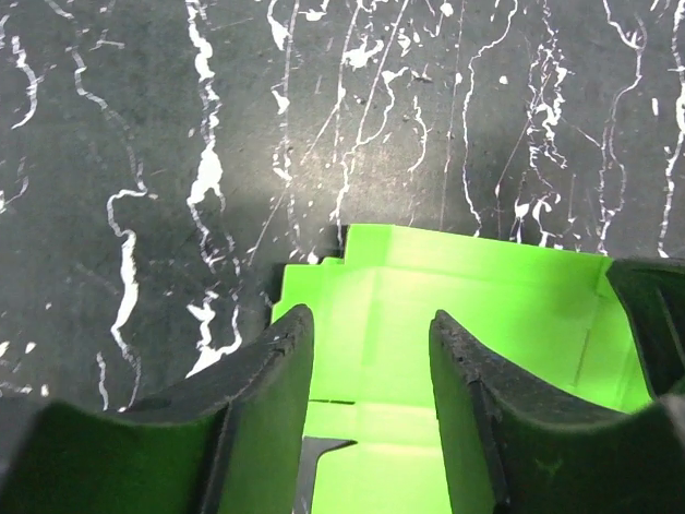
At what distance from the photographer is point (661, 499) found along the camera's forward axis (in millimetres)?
35

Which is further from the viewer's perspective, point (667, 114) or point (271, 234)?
point (667, 114)

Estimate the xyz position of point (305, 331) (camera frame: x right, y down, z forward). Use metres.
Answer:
(-0.011, 0.022, 0.142)

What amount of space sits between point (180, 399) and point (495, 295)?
21.1 cm

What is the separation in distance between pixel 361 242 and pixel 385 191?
1.24 inches

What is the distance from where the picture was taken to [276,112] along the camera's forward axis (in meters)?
0.24

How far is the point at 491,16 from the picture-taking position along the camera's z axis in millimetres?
254

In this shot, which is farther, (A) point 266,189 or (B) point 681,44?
(B) point 681,44

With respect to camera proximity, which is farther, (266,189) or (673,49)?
(673,49)

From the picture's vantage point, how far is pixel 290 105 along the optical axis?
244 mm

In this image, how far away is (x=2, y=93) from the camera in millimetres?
226

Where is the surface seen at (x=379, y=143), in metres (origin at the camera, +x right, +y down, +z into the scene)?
(0.020, -0.061, 0.253)

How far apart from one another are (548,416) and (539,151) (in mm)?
234

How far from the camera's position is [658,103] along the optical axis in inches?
10.79

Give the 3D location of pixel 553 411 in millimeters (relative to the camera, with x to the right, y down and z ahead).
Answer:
(31, 23, 67)

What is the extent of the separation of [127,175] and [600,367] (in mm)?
278

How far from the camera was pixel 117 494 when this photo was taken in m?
0.05

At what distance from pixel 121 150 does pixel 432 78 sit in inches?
6.40

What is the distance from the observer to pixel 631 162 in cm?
27.6

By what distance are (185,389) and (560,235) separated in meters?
0.25

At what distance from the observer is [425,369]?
0.27 meters
